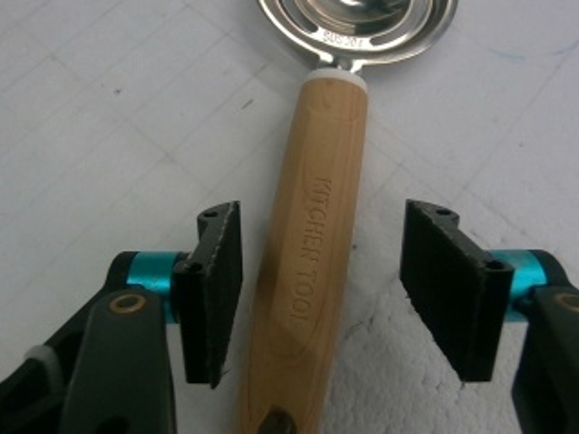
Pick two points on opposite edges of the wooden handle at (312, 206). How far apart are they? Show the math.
True size ~ 9.4 cm
Edges: (281, 411), (333, 71)
Size in the image = sqrt((333 - 281)**2 + (411 - 71)**2) = 344 px
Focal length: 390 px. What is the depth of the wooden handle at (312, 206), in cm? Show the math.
Distance = focal length * true size / size in the image = 390 * 9.4 / 344 = 10.7 cm
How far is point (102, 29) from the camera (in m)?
0.14
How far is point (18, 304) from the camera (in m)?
0.11
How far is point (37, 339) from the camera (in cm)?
10.9
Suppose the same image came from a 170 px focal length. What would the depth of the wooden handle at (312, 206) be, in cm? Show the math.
Distance = focal length * true size / size in the image = 170 * 9.4 / 344 = 4.6 cm
